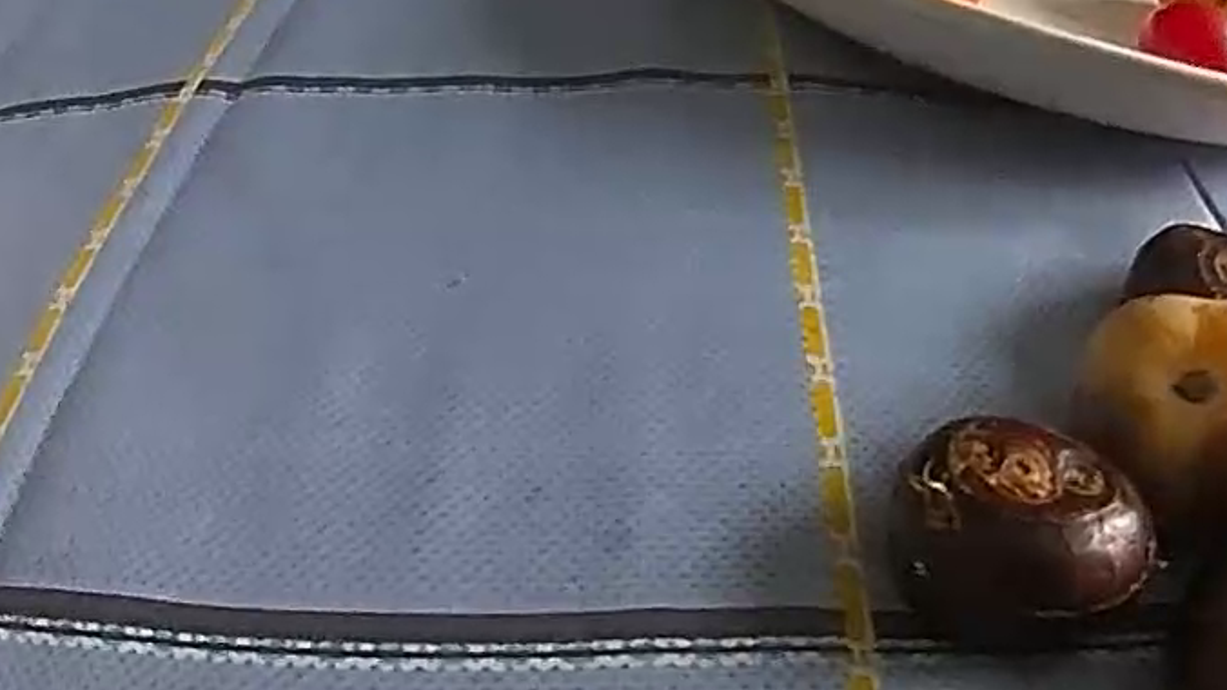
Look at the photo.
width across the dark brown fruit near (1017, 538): 40 mm.
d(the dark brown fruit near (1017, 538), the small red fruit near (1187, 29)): 181 mm.
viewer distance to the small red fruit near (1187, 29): 260 mm.
